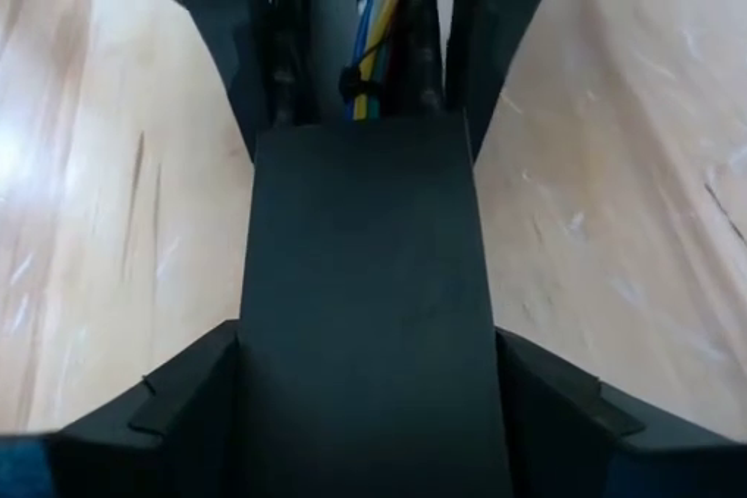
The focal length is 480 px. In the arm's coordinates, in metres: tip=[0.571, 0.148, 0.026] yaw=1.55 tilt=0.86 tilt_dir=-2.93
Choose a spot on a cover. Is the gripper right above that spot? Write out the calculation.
Cover: at (245, 337)
Going straight down, the gripper lands at: (365, 341)
Error right in the image ≈ -0.019 m
Error up in the image ≈ -0.005 m
Image right, in the arm's axes = (cos(yaw), sin(yaw)) = (cos(1.55), sin(1.55)) = (0.021, 1.000)
Image up, in the arm's axes = (-sin(yaw), cos(yaw)) = (-1.000, 0.021)
Move = error right × image right + error up × image up = -0.019 × (0.021, 1.000) + (-0.005) × (-1.000, 0.021) = (0.005, -0.019) m
Target = tip + move = (0.571, 0.148) + (0.005, -0.019) = (0.576, 0.129) m
Length of the move = √(0.005² + (-0.019)²) = 0.01965 m
Lined up (within 0.02 m)? 0.01965 < 0.02, so yes
